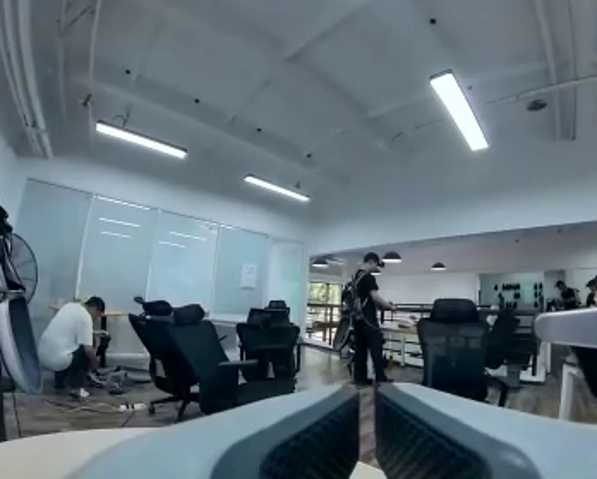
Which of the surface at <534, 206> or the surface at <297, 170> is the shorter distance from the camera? The nearer one is the surface at <534, 206>.
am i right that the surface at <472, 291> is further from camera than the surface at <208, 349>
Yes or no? yes
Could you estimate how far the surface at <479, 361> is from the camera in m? Roughly 1.29 m.
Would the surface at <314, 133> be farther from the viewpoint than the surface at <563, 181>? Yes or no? yes
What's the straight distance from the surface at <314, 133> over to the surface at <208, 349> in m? 3.57 m or so.
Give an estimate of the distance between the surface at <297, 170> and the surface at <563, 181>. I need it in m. They're about 4.47 m apart.
